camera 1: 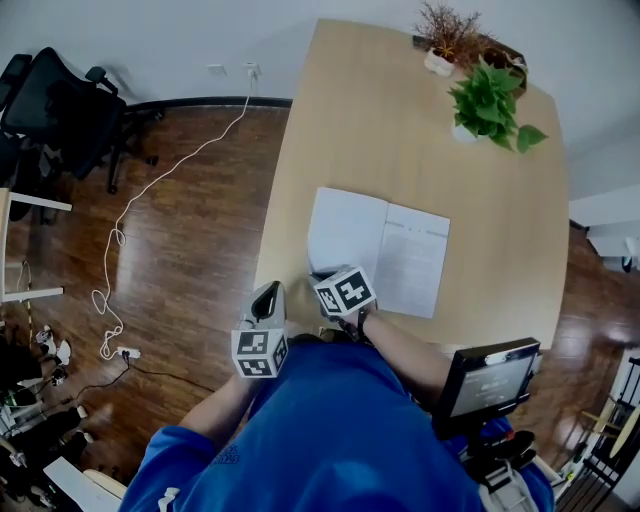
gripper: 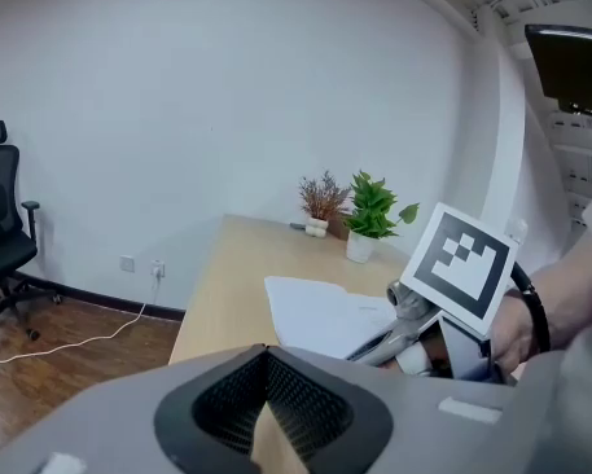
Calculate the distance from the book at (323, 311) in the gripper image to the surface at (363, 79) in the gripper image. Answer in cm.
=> 116.7 cm
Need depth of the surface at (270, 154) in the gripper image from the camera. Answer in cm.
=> 90.1 cm
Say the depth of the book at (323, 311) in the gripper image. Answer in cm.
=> 32.5 cm
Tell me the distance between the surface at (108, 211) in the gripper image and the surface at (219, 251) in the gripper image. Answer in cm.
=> 85.3 cm
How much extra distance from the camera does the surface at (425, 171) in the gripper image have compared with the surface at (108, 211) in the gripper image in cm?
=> 40.8 cm
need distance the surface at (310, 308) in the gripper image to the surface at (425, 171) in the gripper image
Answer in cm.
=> 128.8 cm
